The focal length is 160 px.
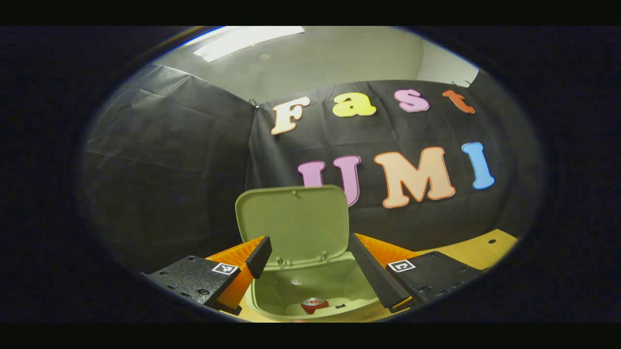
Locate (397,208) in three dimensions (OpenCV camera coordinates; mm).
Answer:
(372, 158, 566)

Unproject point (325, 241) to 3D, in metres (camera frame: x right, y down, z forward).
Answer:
(0.028, 0.140, 0.263)

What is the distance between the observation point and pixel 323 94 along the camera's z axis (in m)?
0.884

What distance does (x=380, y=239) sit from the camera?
23.64 inches

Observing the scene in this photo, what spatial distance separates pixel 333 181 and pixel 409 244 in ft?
1.699

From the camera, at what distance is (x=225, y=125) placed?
29.83 inches

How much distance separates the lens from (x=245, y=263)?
0.275 ft

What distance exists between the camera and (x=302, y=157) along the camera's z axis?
0.786 metres

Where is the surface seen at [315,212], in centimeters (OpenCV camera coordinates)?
(0.8, 7.2, 26.0)

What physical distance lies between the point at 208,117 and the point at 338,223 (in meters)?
0.850

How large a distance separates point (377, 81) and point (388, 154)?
63.1cm

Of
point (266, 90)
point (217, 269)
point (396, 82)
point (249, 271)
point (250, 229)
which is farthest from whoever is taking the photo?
point (266, 90)

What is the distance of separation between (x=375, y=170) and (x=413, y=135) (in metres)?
0.274

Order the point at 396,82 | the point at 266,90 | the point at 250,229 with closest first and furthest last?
1. the point at 250,229
2. the point at 396,82
3. the point at 266,90

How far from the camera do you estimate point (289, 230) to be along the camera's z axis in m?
0.248

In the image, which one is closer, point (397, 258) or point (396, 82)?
point (397, 258)

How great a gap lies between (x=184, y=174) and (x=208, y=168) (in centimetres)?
14.0

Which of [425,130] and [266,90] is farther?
[266,90]

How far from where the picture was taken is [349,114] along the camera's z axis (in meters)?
0.752

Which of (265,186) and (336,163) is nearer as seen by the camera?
(336,163)

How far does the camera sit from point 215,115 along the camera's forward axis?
27.07 inches

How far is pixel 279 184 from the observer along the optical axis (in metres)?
0.808

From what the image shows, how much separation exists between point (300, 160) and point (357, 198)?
0.358 m
